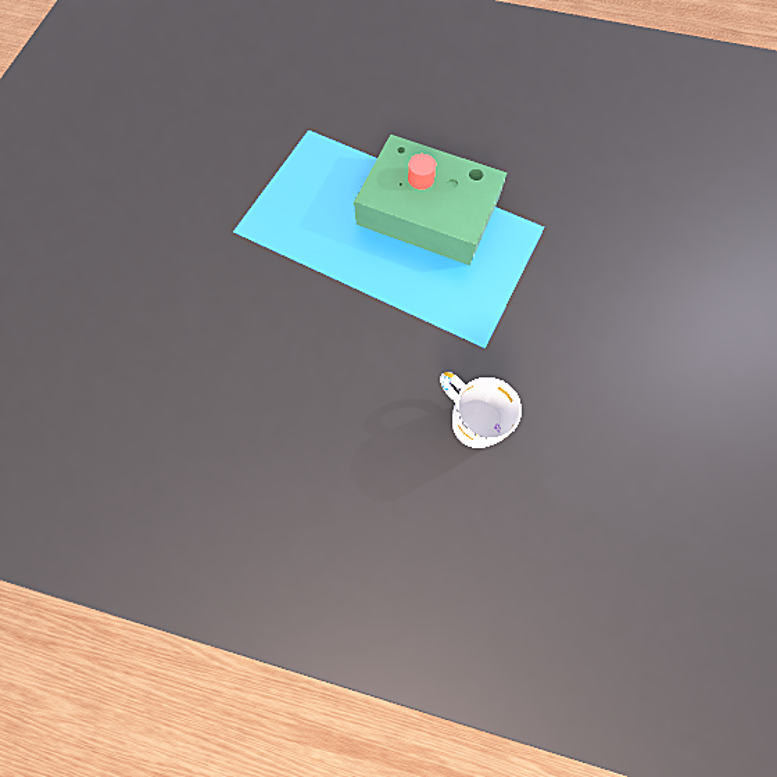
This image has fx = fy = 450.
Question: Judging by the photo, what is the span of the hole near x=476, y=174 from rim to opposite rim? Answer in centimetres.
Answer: 2.0 centimetres.

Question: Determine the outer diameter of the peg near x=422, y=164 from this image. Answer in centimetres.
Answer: 3.7 centimetres.

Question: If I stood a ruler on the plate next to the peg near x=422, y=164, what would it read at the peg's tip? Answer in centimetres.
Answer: 2.6 centimetres.

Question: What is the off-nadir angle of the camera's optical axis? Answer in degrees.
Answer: 18 deg.

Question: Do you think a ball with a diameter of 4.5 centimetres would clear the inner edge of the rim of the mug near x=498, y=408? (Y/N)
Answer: Y.

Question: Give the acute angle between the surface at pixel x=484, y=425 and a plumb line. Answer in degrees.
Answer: 90 deg.

